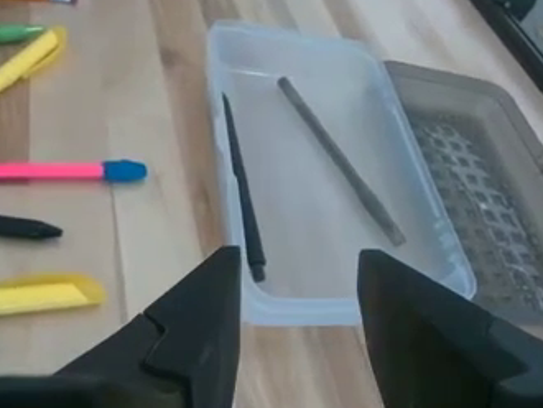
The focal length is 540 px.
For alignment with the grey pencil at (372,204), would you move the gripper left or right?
Right, I think.

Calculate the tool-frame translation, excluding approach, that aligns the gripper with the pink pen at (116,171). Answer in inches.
The alignment correction needed for the pink pen at (116,171) in the tool frame is 3.4 inches to the left and 1.8 inches down.

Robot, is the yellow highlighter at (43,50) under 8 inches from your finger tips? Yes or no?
No.

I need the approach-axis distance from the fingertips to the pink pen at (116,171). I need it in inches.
Around 7.2 inches to go.

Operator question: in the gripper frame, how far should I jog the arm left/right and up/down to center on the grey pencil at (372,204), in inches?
To center the grey pencil at (372,204) on the tool axis, the gripper moves 2.6 inches to the right and 3.2 inches down.

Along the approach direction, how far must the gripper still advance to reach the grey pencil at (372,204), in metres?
Around 0.219 metres to go.

